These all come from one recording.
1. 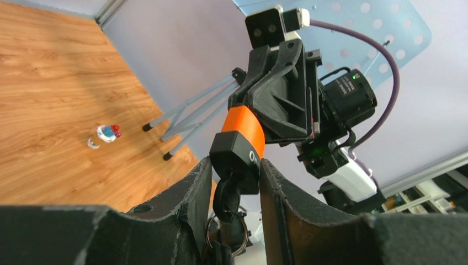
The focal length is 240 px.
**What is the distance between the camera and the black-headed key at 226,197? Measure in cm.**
Maybe 13.1 cm.

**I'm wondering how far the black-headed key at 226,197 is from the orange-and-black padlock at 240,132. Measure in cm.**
Looks like 3.8 cm.

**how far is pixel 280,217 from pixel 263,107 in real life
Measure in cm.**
Close to 10.8 cm.

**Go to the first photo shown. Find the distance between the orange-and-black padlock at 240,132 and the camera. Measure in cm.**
Roughly 14.2 cm.

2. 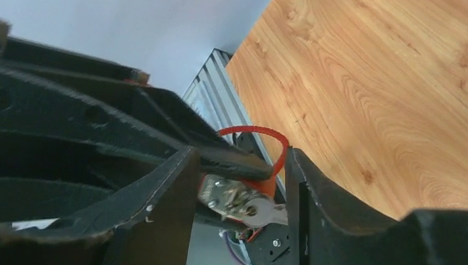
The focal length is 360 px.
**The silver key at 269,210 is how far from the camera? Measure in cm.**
Depth: 16.9 cm.

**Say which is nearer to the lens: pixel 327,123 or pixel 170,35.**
pixel 327,123

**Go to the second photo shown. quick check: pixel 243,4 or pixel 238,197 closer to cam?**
Pixel 238,197 is closer.

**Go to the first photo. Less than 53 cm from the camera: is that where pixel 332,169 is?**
Yes

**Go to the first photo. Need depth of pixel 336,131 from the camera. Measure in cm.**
The depth is 32.5 cm.

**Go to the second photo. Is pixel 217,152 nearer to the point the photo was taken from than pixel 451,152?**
Yes

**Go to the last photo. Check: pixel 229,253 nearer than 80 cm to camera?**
Yes

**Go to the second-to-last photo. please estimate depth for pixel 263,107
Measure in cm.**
It's about 17.4 cm away.

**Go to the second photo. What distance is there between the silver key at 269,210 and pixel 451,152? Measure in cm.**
Approximately 26.6 cm.

